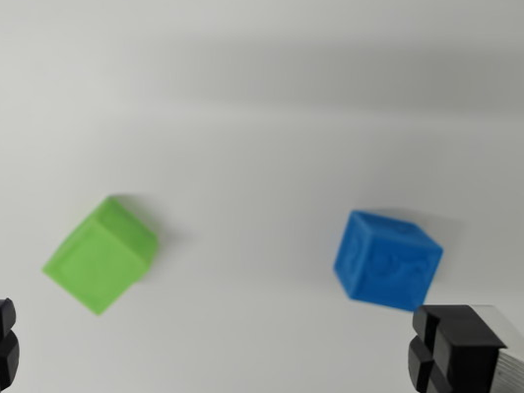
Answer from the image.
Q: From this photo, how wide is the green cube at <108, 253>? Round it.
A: 7 cm
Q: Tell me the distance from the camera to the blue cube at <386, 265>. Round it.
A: 36 cm
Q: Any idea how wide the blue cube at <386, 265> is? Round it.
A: 7 cm
